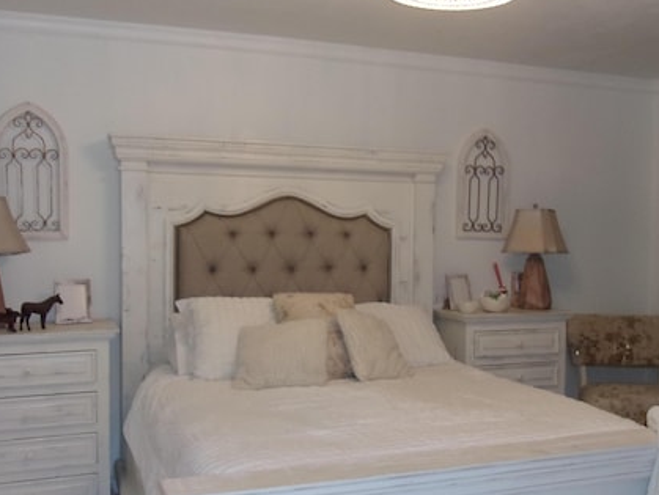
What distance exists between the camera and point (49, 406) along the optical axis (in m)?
3.20

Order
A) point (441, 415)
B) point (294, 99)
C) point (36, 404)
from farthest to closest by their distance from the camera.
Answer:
point (294, 99) → point (36, 404) → point (441, 415)

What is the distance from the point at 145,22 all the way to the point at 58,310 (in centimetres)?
134

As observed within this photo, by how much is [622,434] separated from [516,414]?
1.32 ft

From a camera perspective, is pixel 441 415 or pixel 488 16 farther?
pixel 488 16

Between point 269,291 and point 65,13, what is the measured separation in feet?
4.96

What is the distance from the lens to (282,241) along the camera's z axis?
3780 mm

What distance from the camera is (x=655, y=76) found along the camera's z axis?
4368mm

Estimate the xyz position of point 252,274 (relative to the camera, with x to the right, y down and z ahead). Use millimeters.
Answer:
(-363, 128, 3718)

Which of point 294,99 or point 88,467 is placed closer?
point 88,467

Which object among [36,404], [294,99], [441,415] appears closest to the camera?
[441,415]

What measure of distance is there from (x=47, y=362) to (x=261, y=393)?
94cm

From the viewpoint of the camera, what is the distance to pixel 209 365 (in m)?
3.14

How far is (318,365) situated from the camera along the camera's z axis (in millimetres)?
3006

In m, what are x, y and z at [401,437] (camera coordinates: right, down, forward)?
(0.21, 0.55, 2.22)

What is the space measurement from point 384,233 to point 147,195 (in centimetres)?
117

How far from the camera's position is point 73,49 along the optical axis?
11.7ft

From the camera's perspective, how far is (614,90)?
4.44m

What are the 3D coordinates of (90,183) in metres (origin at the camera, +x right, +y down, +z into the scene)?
(-1.08, -0.29, 3.61)

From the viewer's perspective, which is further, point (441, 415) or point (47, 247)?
point (47, 247)

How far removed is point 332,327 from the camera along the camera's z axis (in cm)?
324

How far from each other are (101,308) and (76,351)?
1.42 feet

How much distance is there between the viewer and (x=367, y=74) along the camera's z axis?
13.1 feet
